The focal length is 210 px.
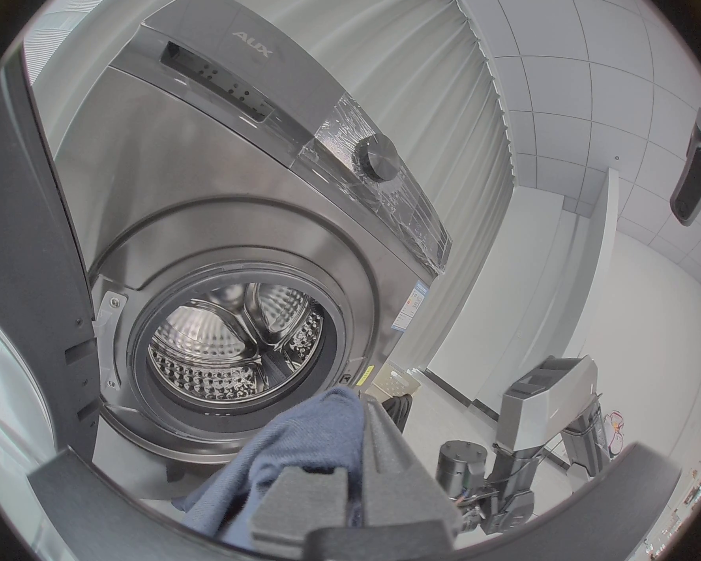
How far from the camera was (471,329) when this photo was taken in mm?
2197

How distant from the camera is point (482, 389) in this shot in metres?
1.941

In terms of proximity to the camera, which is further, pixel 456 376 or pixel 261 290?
pixel 456 376

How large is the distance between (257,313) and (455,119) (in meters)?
1.586

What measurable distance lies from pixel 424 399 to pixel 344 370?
5.537ft

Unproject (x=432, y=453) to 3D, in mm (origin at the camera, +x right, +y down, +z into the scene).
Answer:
(470, 988, 894)

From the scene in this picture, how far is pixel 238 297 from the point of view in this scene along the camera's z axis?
1.561ft

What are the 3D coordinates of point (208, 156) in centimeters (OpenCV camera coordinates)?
(-12.0, -10.7, 13.7)

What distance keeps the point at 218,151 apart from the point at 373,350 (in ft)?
1.277

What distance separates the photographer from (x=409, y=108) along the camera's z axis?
823mm

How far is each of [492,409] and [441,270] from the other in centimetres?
253.2

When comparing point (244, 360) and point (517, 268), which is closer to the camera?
point (244, 360)

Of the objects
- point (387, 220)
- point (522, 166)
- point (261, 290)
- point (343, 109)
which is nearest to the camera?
point (343, 109)

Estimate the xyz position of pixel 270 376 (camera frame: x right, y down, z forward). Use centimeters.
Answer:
(-21.7, 26.1, 50.2)

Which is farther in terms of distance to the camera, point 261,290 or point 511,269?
point 511,269

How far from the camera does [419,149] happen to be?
969 mm

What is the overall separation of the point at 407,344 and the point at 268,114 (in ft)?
6.204

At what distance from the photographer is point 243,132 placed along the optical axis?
0.473ft

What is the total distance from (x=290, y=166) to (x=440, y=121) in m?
1.308

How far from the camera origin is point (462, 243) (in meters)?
1.678

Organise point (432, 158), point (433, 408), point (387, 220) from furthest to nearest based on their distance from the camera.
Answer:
1. point (433, 408)
2. point (432, 158)
3. point (387, 220)

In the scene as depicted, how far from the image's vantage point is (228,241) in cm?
18.5

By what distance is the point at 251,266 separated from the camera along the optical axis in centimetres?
20.1
